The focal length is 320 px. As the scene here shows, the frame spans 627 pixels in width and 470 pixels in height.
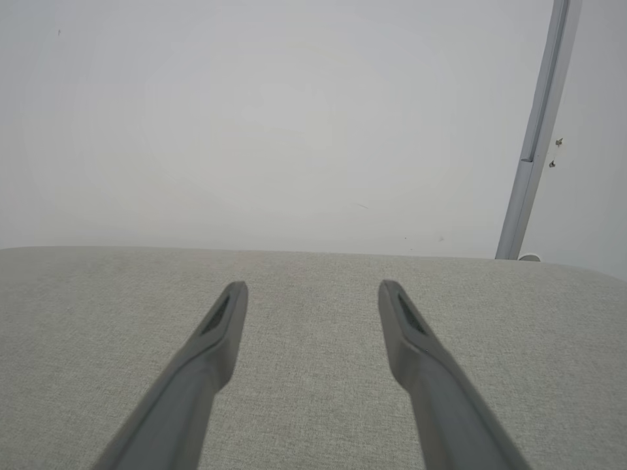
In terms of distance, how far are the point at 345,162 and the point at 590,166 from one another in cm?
44.0

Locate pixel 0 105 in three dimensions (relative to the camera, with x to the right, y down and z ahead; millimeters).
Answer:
(-613, -255, 598)

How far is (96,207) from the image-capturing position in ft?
2.211

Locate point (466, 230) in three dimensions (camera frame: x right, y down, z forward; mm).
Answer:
(277, -9, 595)

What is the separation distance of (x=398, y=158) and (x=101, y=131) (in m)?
0.550

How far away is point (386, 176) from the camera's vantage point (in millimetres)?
571

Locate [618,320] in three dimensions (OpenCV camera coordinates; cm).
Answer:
(30.7, 8.6, 32.5)

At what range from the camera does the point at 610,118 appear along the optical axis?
542 millimetres

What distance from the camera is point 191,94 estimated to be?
1.801ft

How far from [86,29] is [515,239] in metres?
0.868

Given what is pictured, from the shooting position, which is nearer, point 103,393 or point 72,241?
point 103,393

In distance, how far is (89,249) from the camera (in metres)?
0.540

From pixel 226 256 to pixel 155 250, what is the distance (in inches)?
4.99

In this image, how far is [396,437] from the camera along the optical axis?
223 mm

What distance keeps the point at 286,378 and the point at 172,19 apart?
1.815 feet

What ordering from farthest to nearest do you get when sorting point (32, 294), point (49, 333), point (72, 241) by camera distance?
point (72, 241) > point (32, 294) > point (49, 333)

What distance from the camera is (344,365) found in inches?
10.82

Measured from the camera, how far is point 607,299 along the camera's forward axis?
36.2cm

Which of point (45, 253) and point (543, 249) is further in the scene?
point (543, 249)

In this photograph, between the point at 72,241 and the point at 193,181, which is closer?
the point at 193,181

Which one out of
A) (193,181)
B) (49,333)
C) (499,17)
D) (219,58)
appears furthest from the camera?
(193,181)

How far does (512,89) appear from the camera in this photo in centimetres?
48.9

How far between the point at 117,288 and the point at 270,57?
1.335ft
